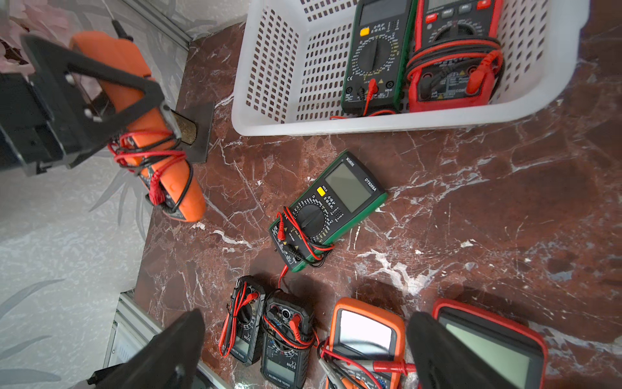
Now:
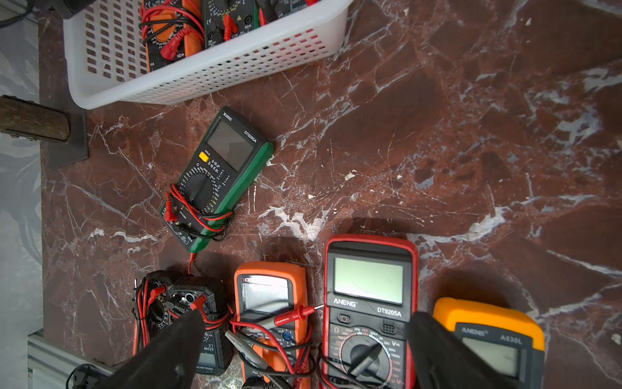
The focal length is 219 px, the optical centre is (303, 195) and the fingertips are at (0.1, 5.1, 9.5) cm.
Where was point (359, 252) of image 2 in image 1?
[478, 327]
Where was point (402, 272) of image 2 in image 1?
[529, 364]
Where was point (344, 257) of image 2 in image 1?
[458, 327]
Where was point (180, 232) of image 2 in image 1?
[287, 252]
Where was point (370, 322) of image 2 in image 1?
out of view
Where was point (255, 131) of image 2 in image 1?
[374, 180]
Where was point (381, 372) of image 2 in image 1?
out of view
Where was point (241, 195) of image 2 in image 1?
[345, 232]
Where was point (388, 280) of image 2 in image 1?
[509, 367]
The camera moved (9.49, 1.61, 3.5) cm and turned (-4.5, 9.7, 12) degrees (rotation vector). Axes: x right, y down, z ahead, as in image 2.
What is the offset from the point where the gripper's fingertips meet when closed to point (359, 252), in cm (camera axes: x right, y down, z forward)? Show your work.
Same point in image 1: (478, 327)
Lens distortion: small
Without the rotation = (478, 327) rotated by (4.5, -9.7, -12) degrees = (437, 262)
Shift in x = 437 - 359 = 78 px
Pixels from centre = 437 - 303 = 134 px
Depth = (focal length * move right - pixels from centre * move ahead) / shift = (219 * 9.49 - 134 * 3.5) / 78 = (2078.31 - 469) / 78 = 1609.31 / 78 = 20.6 cm
Right of the camera: about 5.3 cm
Down from the camera: about 5.0 cm
From the fingertips = (right, down, depth) - fingertips = (5.3, 5.0, 20.6) - (0.1, 5.1, 9.5) = (5.2, -0.1, 11.1) cm
Between the fingers? no
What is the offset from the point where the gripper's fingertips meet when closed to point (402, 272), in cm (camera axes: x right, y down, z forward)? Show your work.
Same point in image 1: (529, 364)
Lens distortion: small
Without the rotation = (529, 364) rotated by (4.5, -9.7, -12) degrees = (478, 280)
Shift in x = 478 - 402 = 76 px
Pixels from centre = 478 - 303 = 175 px
Depth = (focal length * move right - pixels from centre * move ahead) / shift = (219 * 9.49 - 175 * 3.5) / 76 = (2078.31 - 612.5) / 76 = 1465.81 / 76 = 19.3 cm
Right of the camera: about 8.8 cm
Down from the camera: about 6.3 cm
From the fingertips = (right, down, depth) - fingertips = (8.8, 6.3, 19.3) - (0.1, 5.1, 9.5) = (8.7, 1.2, 9.8) cm
Between the fingers? no
